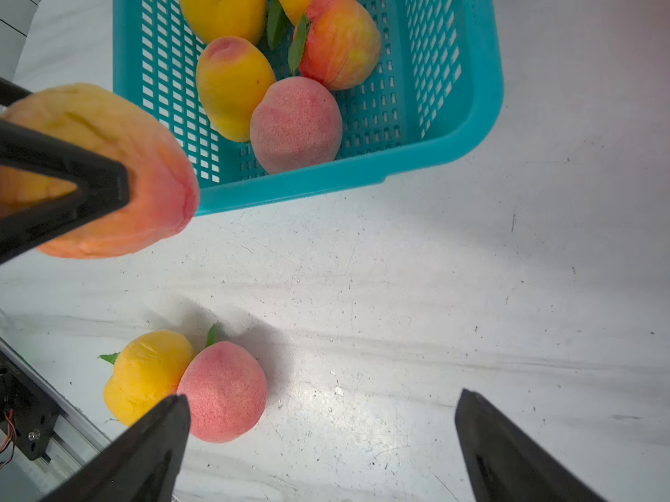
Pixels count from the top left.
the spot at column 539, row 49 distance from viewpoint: 0.245 m
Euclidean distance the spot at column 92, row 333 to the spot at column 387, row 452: 0.362 m
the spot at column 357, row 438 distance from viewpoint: 0.251 m
